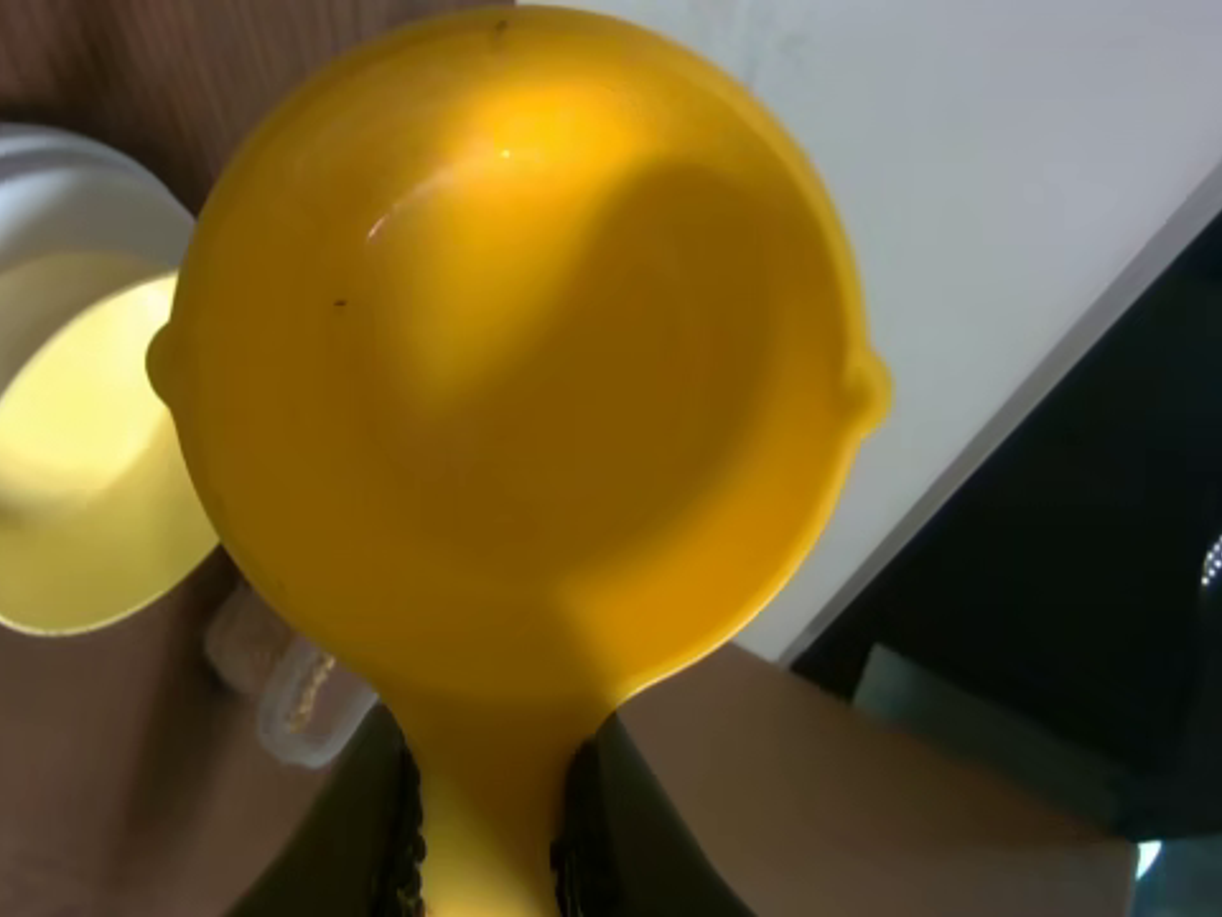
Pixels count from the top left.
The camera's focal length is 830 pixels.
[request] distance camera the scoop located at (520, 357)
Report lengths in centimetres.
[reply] The camera is 9.6 centimetres from the scoop located at (520, 357).
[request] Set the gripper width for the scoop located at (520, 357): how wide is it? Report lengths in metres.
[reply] That'd be about 0.070 metres.
